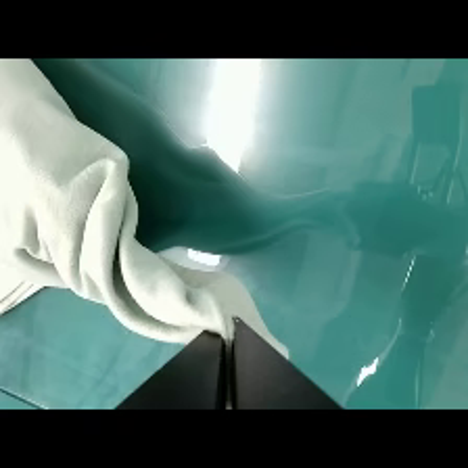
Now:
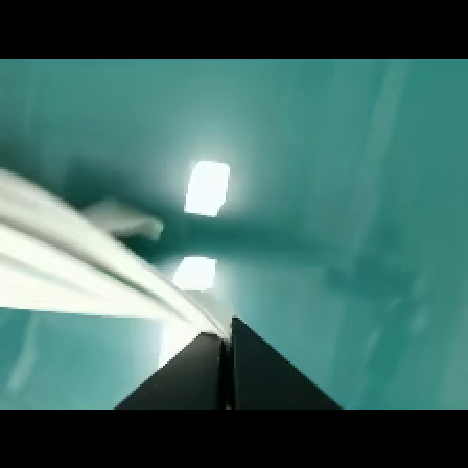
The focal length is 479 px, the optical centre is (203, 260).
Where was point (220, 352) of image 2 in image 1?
on the gripper
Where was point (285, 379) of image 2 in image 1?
on the gripper
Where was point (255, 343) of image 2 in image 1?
on the gripper
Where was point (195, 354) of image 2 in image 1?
on the gripper
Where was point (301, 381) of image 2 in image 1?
on the gripper
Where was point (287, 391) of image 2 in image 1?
on the gripper
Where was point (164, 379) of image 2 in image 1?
on the gripper
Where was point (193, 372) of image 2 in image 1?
on the gripper
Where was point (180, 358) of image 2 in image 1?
on the gripper
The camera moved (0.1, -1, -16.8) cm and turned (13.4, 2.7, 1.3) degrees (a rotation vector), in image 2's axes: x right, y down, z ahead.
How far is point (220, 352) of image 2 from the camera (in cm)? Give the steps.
Match in image 1: it moves with the camera, so can't triangulate
Estimated depth ≈ 13.7 cm
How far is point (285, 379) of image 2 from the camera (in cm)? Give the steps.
Match in image 1: it moves with the camera, so can't triangulate
Estimated depth ≈ 11.8 cm
